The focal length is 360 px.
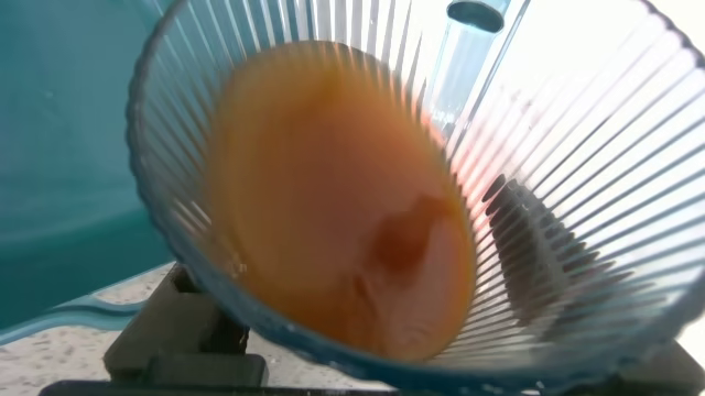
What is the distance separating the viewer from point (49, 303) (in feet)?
0.457

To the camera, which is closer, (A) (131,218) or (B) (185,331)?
(B) (185,331)

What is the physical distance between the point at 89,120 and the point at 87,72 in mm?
28

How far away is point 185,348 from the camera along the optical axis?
6.8cm

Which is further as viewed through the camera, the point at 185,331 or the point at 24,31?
the point at 24,31

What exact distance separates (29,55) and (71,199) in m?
0.078

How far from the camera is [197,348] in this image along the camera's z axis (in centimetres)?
6.8

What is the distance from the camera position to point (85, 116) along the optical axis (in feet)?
0.661

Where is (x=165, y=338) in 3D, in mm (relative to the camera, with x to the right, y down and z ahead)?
(-36, 27, 69)

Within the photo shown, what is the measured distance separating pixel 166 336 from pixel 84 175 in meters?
0.178

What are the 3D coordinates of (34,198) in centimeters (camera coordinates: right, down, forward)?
(-16.5, -0.2, 18.5)

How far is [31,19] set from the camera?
18.8 cm

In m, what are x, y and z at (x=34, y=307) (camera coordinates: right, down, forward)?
(-0.122, 0.041, 0.136)

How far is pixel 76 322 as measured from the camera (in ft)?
0.439

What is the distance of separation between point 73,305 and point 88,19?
165mm

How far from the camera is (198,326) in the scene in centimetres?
7.3

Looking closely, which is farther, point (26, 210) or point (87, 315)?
point (26, 210)

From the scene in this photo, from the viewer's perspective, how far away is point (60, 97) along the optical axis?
0.638ft

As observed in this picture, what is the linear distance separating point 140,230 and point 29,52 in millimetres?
109

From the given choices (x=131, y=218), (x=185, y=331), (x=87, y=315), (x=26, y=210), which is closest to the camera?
(x=185, y=331)

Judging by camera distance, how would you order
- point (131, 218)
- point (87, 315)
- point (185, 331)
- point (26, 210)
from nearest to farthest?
point (185, 331) → point (87, 315) → point (26, 210) → point (131, 218)

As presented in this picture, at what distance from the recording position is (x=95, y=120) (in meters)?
0.204

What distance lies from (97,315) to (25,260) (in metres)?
0.071
